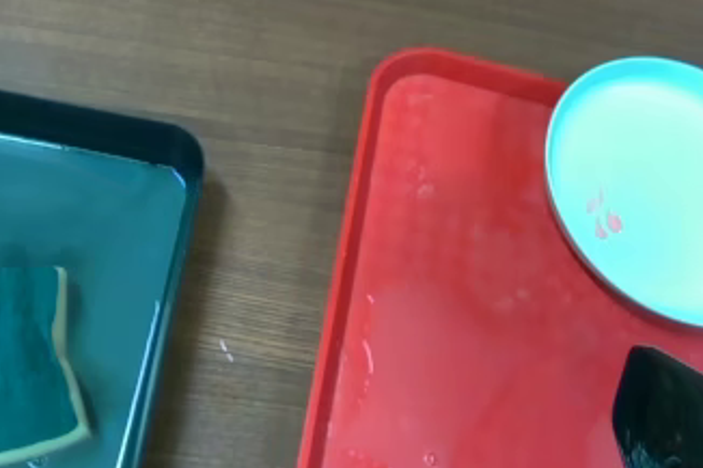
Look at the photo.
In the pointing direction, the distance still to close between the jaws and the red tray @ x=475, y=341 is 9 inches.
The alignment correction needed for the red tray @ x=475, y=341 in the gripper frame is 5 inches to the right and 8 inches down.
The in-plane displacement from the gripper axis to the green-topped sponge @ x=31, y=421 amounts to 4 inches to the left and 8 inches down.
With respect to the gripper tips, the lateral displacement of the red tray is 5 inches to the right.
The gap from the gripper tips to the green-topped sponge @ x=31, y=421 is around 11 inches.
